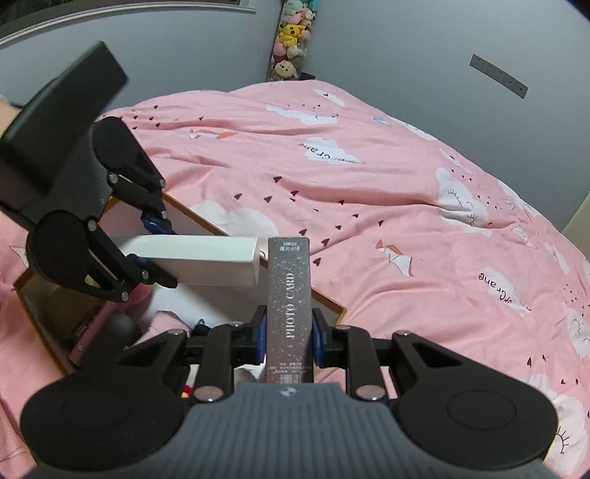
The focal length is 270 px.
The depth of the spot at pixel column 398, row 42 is 139.8 centimeters.
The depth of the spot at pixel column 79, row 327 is 23.1 centimeters.
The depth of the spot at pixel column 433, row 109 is 153.5 centimeters.
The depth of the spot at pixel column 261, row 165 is 52.6 centimeters.
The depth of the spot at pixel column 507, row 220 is 66.5 centimeters.
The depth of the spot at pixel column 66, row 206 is 13.3 centimeters.
